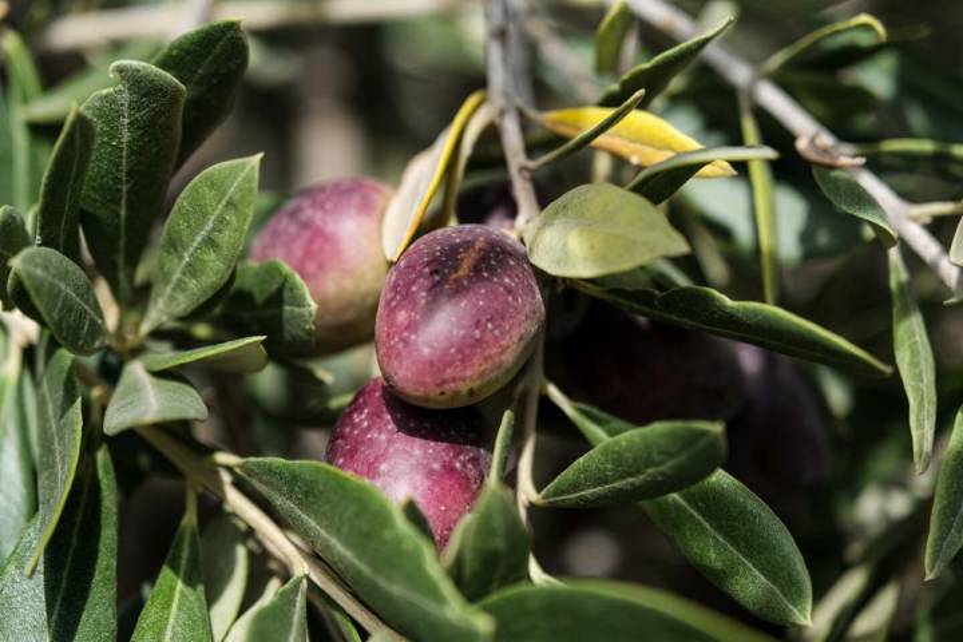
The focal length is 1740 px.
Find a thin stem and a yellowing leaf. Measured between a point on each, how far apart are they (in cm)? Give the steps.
Thin stem: pixel (260, 523), depth ≈ 21.6 cm
Yellowing leaf: pixel (631, 137), depth ≈ 22.9 cm
Gap in the image plane ≈ 6.8 cm
Depth gap = 22.9 - 21.6 = 1.3 cm
Straight-line distance = sqrt(gap in the image plane^2 + depth gap^2) = sqrt(6.8^2 + 1.3^2) = 6.9 cm
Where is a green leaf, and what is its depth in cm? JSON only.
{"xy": [742, 324], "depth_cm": 20.6}
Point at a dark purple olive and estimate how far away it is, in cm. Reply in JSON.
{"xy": [646, 369], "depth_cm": 24.5}
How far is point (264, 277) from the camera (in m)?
0.226
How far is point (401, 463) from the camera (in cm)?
20.4
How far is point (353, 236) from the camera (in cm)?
23.9
